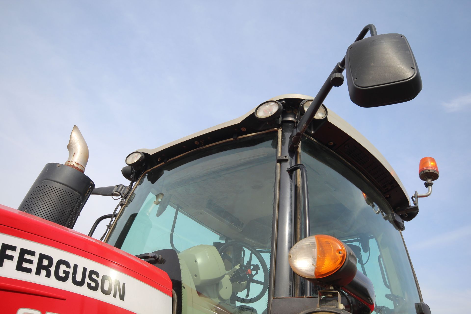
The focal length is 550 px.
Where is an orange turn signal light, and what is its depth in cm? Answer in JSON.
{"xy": [317, 256], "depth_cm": 177.2}
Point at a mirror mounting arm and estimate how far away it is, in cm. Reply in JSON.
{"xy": [324, 93], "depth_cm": 219.2}
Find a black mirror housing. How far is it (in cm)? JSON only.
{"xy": [382, 71], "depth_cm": 188.1}
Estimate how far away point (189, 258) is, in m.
2.230
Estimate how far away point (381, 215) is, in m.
2.774
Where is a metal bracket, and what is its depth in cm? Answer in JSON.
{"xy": [112, 190], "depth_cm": 287.1}
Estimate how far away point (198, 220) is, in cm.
246.4
